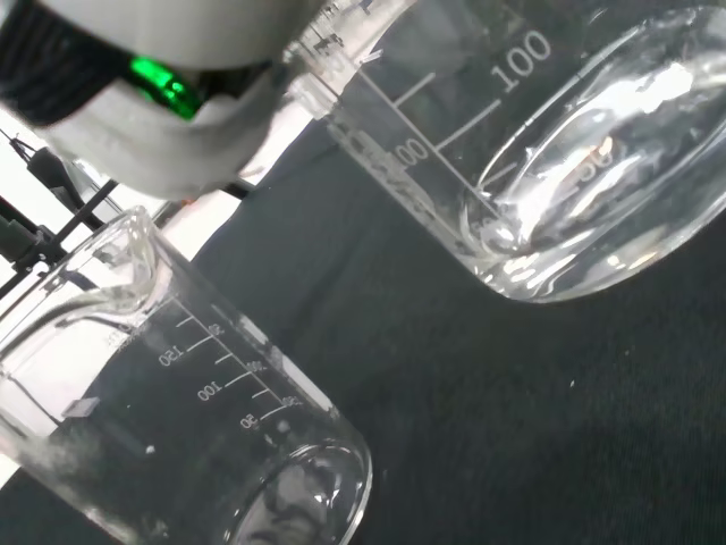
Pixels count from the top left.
Estimate depth: the point at (422, 506).
Answer: around 178 mm
what depth is the point at (237, 467) at
Answer: around 182 mm
Which of these is closer to the viewer: the point at (542, 392) or the point at (638, 467)?
Answer: the point at (638, 467)
Say the depth of the point at (225, 315).
Answer: around 179 mm
Camera-to-point at (31, 363) range?
Answer: around 148 mm
Say whether the point at (56, 294) is located less than 300 mm from the camera that shot this. Answer yes or no.
Answer: yes
